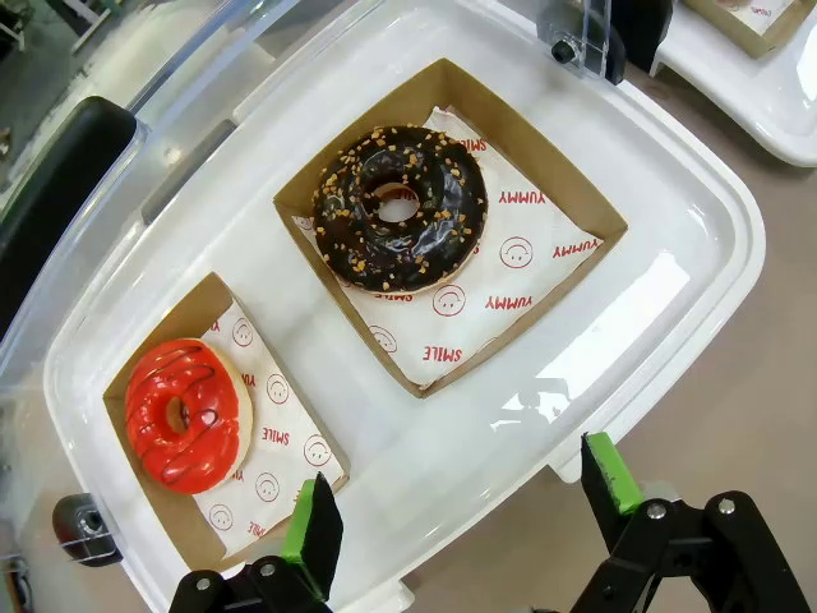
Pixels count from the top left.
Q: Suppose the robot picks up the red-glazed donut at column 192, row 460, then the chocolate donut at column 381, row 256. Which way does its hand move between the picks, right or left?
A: Right
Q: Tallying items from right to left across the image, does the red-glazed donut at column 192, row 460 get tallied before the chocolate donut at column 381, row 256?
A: No
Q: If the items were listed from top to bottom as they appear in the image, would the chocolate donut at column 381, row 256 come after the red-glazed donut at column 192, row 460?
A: No
